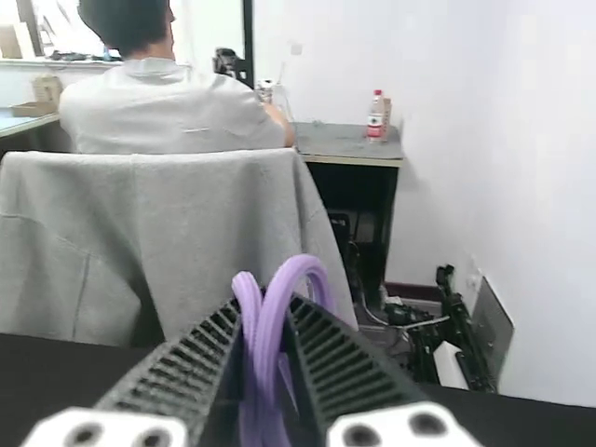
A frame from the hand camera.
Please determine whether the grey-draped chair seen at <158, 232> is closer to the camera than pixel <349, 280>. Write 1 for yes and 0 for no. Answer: 1
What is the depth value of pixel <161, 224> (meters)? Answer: 0.684 meters, roughly.
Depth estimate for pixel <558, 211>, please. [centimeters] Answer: That's 99.5 centimeters.
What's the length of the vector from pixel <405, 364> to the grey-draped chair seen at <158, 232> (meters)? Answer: I get 1.115 meters.
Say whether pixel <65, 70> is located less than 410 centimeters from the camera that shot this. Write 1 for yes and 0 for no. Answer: 1
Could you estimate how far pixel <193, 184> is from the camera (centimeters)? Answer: I'd estimate 67.3 centimeters.
